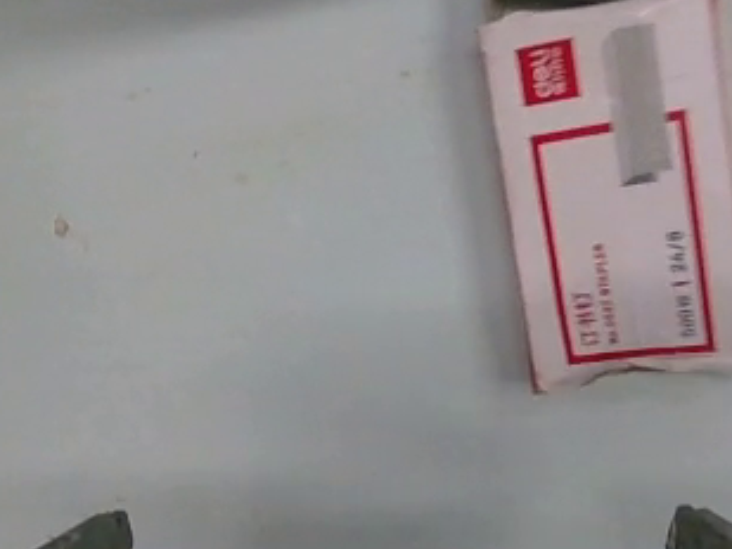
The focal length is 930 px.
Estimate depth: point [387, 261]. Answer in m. 0.188
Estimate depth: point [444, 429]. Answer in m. 0.193
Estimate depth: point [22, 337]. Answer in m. 0.223
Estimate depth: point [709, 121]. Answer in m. 0.157
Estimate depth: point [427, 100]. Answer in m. 0.178
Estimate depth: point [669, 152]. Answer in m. 0.160
